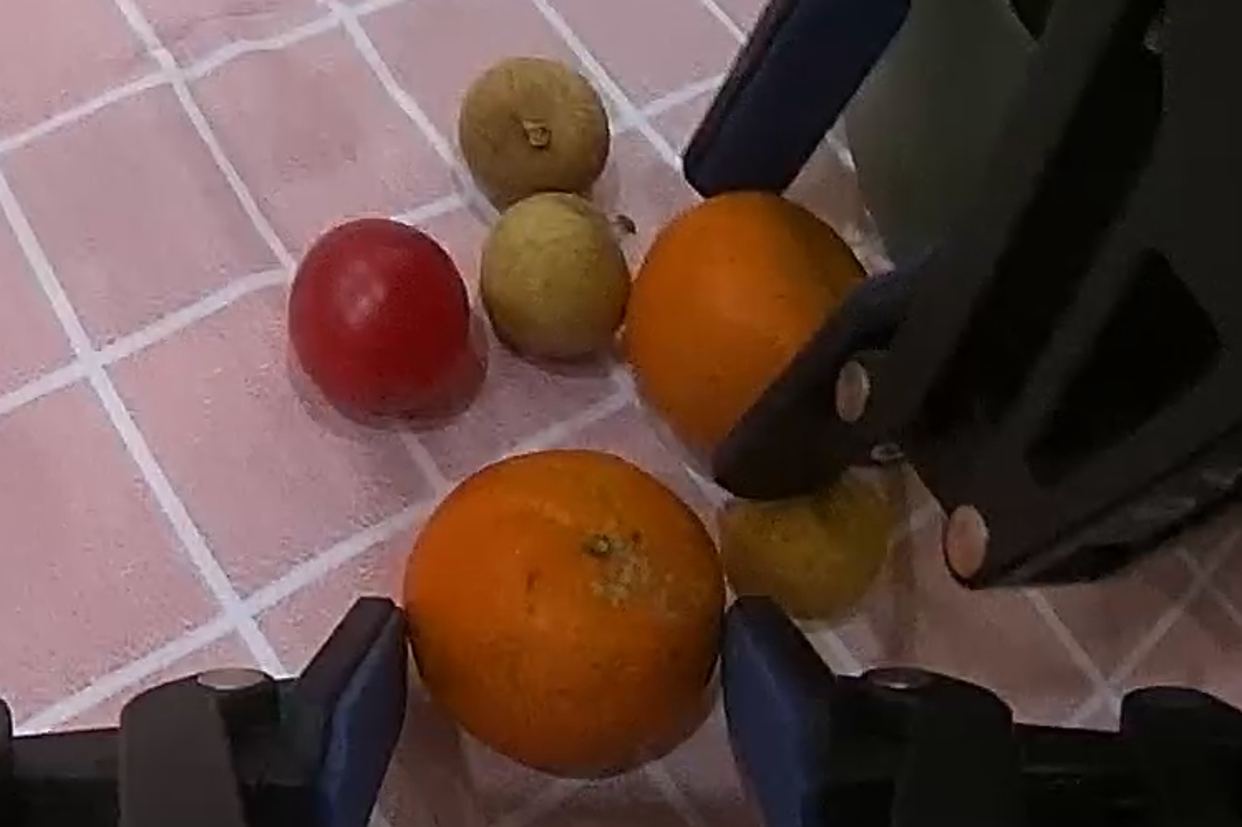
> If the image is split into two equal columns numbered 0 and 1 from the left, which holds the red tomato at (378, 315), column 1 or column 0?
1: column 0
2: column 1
1
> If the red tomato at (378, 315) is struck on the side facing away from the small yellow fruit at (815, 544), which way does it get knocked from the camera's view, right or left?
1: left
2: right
2
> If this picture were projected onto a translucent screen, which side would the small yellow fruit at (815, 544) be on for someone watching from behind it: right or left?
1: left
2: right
1
